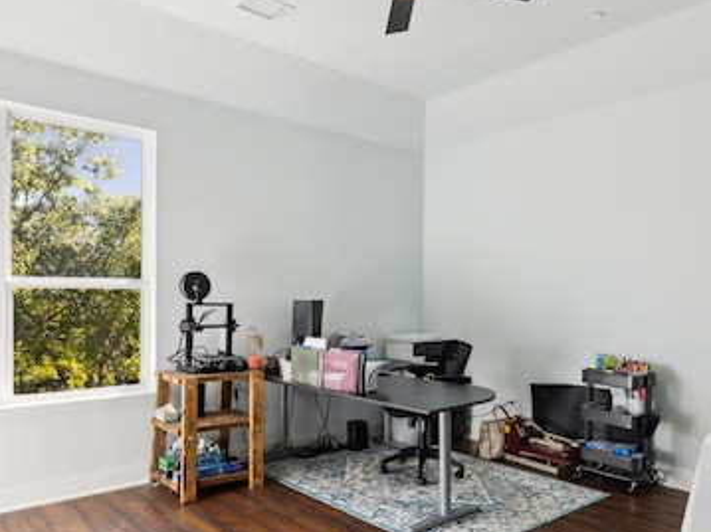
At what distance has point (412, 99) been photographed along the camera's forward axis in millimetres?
5038

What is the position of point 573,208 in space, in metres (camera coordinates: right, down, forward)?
(1.73, -0.44, 4.53)

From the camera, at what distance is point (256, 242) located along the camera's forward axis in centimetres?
451

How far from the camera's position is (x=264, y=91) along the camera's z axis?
14.2 ft

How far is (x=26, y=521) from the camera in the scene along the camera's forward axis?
10.5 ft

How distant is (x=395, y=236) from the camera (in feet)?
17.9

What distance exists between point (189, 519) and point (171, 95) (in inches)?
112

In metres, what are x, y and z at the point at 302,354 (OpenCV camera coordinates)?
(-0.36, 0.61, 3.82)

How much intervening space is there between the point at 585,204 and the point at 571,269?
517 millimetres

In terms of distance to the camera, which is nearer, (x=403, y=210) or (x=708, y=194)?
(x=708, y=194)

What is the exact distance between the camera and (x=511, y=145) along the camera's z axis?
4.98m

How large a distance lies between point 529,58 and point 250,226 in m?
2.39

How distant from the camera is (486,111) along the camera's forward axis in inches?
191

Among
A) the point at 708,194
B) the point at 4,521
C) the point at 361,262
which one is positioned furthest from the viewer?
the point at 361,262

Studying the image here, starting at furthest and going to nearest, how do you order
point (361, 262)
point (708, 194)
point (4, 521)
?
1. point (361, 262)
2. point (708, 194)
3. point (4, 521)

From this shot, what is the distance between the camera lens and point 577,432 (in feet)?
13.8

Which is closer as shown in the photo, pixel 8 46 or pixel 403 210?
pixel 8 46

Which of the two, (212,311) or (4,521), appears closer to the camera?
(4,521)

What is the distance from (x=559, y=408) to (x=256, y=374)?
233 cm

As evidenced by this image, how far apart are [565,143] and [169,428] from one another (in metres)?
3.65

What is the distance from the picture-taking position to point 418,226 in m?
5.68

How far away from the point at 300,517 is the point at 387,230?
2859 mm

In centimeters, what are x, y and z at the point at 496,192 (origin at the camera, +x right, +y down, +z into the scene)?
(125, -64, 508)
